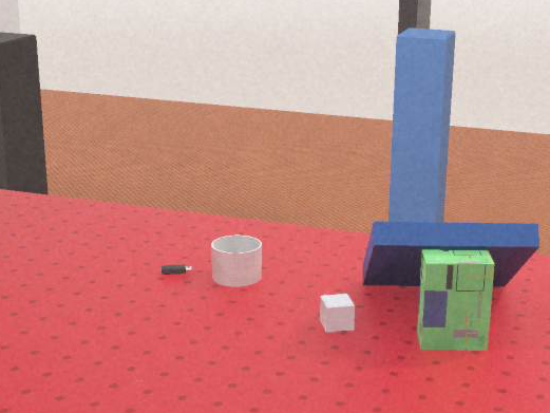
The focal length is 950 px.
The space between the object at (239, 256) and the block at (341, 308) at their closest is 0.11 metres.
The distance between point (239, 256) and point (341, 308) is 0.15 metres.
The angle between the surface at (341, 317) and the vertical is 0 deg.
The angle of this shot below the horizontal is 19 deg.
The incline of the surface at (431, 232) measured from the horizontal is 53 deg.
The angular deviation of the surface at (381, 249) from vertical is 51 deg.
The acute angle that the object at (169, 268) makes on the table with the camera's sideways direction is 8 deg.
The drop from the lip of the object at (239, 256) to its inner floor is 0.03 metres.
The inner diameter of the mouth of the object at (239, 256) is 0.05 metres.
